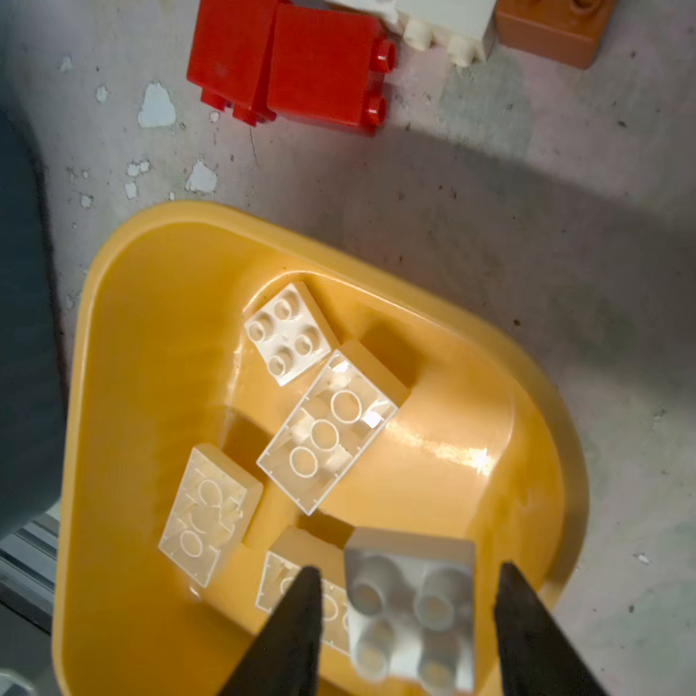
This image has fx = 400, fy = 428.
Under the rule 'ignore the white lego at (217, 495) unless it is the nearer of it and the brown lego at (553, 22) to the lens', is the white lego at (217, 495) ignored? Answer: Yes.
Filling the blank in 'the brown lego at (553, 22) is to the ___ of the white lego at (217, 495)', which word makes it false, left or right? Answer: Left.
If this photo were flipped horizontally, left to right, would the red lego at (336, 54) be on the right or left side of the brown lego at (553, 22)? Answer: Right.
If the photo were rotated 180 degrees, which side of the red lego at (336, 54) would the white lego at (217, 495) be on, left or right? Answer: Right.
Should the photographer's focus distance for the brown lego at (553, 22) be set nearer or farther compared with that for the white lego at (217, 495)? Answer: Nearer.
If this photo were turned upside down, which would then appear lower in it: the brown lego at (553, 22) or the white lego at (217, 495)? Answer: The brown lego.
